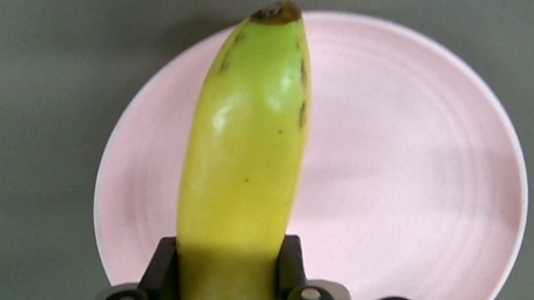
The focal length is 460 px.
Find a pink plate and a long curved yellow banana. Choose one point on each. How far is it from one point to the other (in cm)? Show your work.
Pink plate: pixel (411, 205), depth ≈ 22.3 cm
Long curved yellow banana: pixel (249, 131), depth ≈ 12.5 cm
Difference across the image ≈ 8.9 cm
Depth difference = 22.3 - 12.5 = 9.8 cm
Straight-line distance = √(difference across the image² + depth difference²) = √(8.9² + 9.8²) = 13.2 cm
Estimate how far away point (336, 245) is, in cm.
22.9
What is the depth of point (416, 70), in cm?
19.7
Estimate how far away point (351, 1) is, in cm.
20.2
